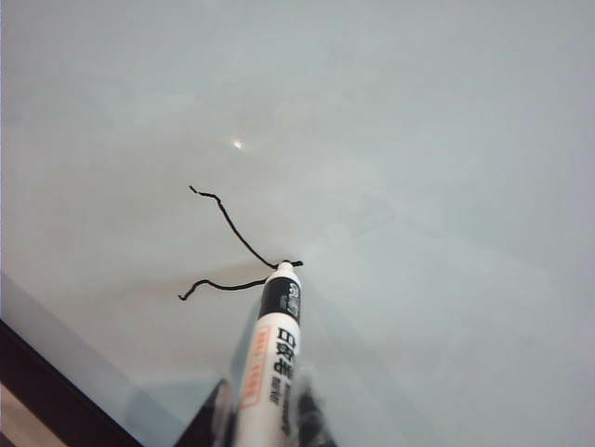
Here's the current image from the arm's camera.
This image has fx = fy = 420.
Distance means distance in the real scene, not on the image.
<question>How far off is point column 35, row 413 from point column 378, row 377? Reply in plain English.</question>
<answer>31.7 cm</answer>
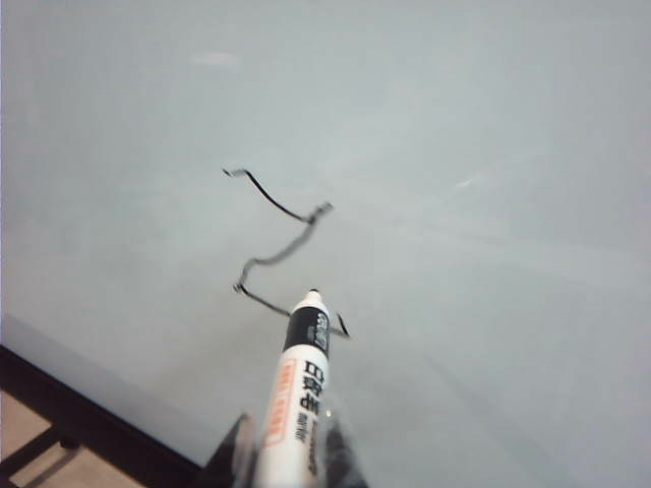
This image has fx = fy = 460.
<question>How far off is point column 422, row 442 from the white pen located at column 297, row 397? Reply in plain English.</question>
<answer>17.5 cm</answer>
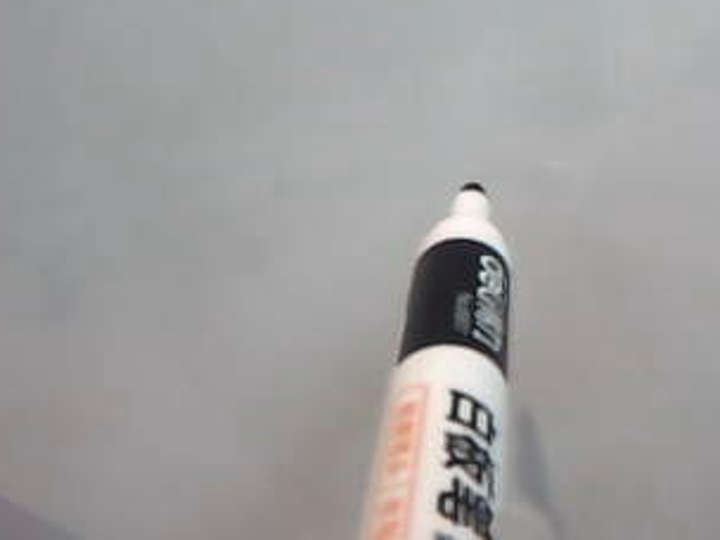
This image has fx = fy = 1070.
<question>How far off is point column 489, row 5 from the pen located at column 441, row 470? Reply in plain English.</question>
<answer>13.9 cm</answer>
